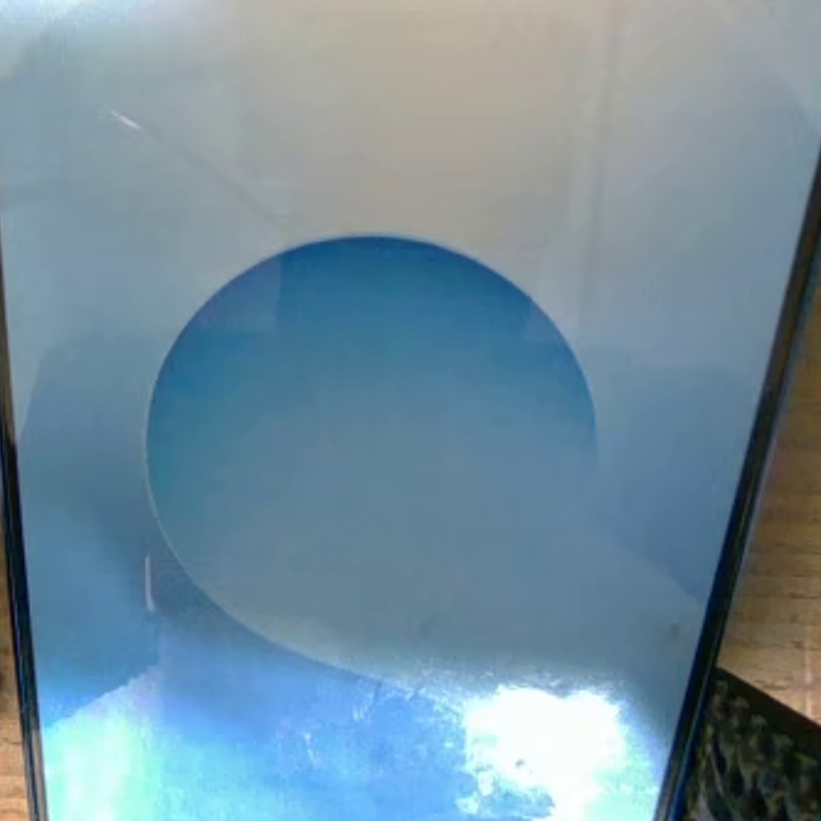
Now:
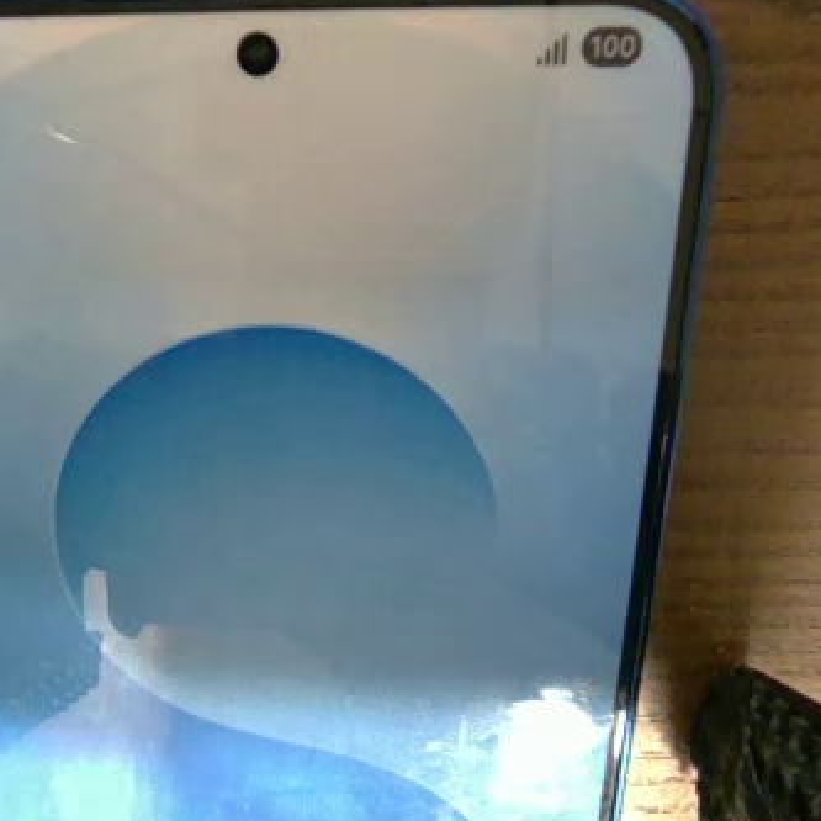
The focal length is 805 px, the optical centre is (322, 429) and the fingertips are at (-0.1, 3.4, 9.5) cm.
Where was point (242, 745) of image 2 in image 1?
[309, 705]
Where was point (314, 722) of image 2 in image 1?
[380, 680]
